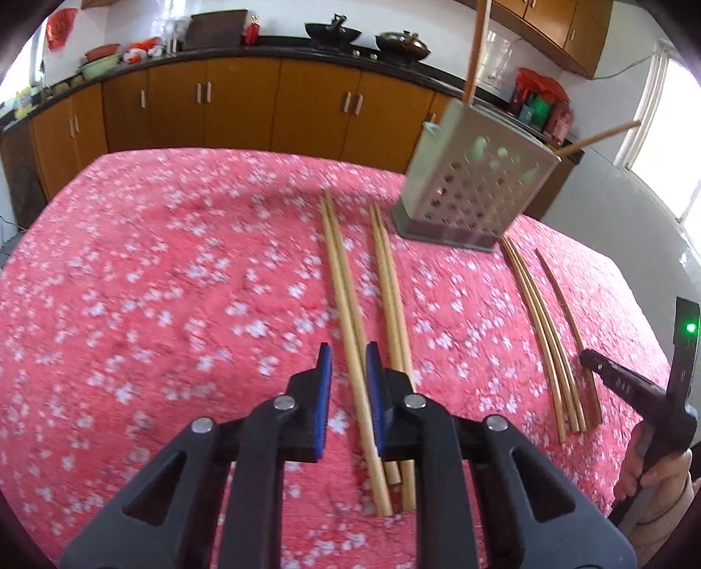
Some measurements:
Query: Check which of the point at x=397, y=89 and the point at x=486, y=126 is farther from the camera.
Result: The point at x=397, y=89.
Query: Determine the distance from the pink flowered tablecloth at pixel x=153, y=285 to the perforated metal holder at pixel x=473, y=184. Measure in millimetres. Roughly is fine. Write numbers in words.
Result: Two hundred eighty-one millimetres.
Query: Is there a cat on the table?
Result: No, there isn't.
Query: What depth would a depth sensor at the camera report for the pink flowered tablecloth at pixel x=153, y=285, in millimetres? Roughly is fine. Write numbers in words.
Result: One hundred sixty millimetres.
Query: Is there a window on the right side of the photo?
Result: Yes, there is a bright window on the right.
Query: please estimate depth for the perforated metal holder at pixel x=473, y=184
Measure in millimetres. Roughly is fine. Write numbers in words.
Result: Two hundred seventeen millimetres.
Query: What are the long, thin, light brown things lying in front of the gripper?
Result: They are wooden sticks that look like chopsticks.
